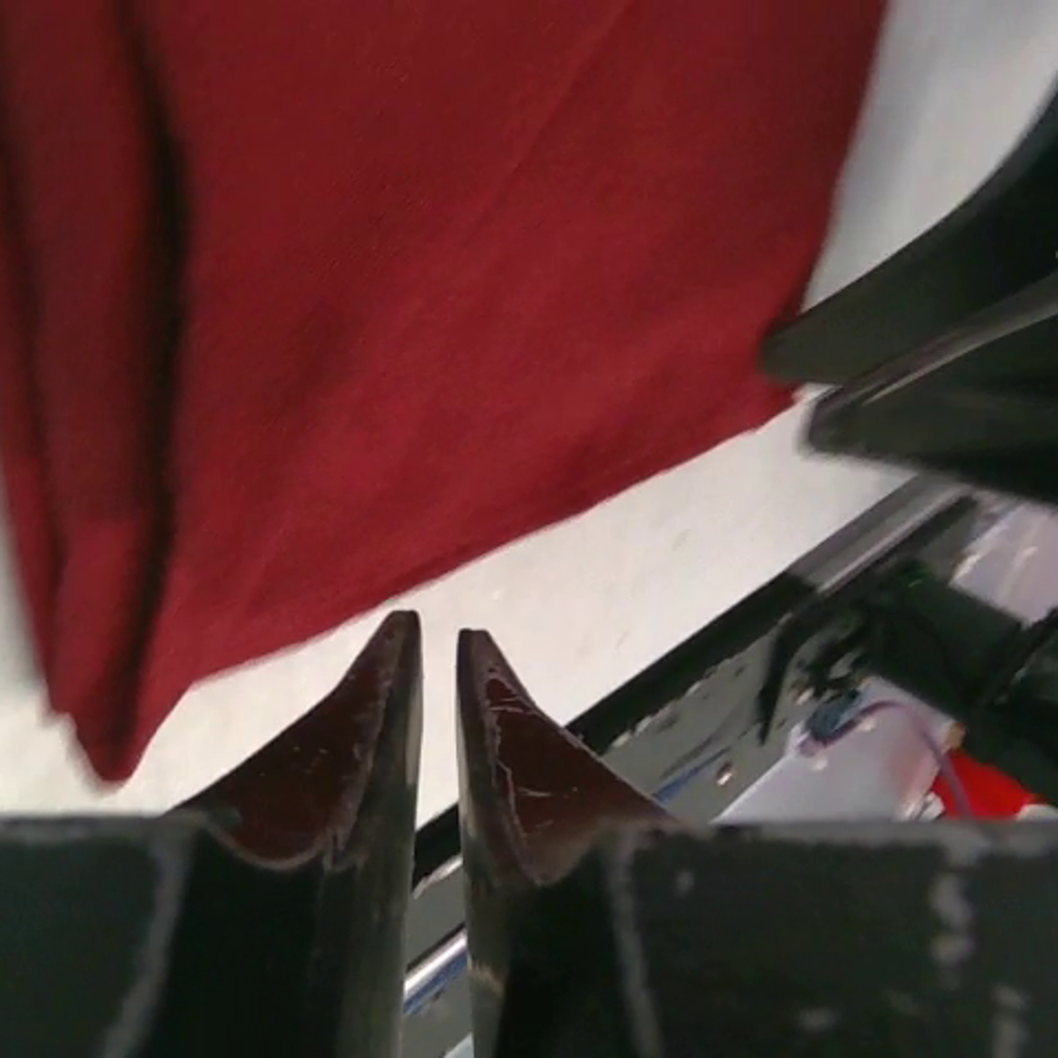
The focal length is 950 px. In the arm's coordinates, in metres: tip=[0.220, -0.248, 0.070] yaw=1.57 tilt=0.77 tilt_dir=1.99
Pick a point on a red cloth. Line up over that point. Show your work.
Red cloth: pixel (389, 243)
Where the gripper would land: (246, 506)
Offset right in the image ≈ 0.040 m
Offset up in the image ≈ 0.042 m
Image right, in the arm's axes = (cos(yaw), sin(yaw)) = (cos(1.57), sin(1.57)) = (0.001, 1.000)
Image up, in the arm's axes = (-sin(yaw), cos(yaw)) = (-1.000, 0.001)
Move = offset right × image right + offset up × image up = 0.040 × (0.001, 1.000) + 0.042 × (-1.000, 0.001) = (-0.042, 0.040) m
Goal = tip + move = (0.220, -0.248) + (-0.042, 0.040) = (0.178, -0.208) m
Distance to move = √((-0.042)² + 0.040²) = 0.058 m
Already lined up (within 0.02 m)? 0.058 ≥ 0.02, so no
